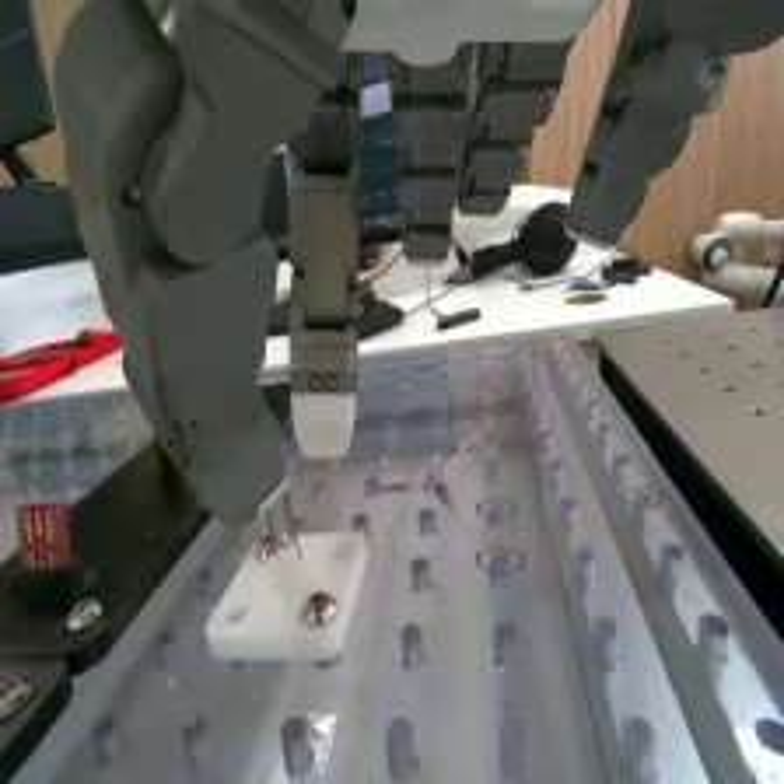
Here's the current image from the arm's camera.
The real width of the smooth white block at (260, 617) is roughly 3.9 centimetres.
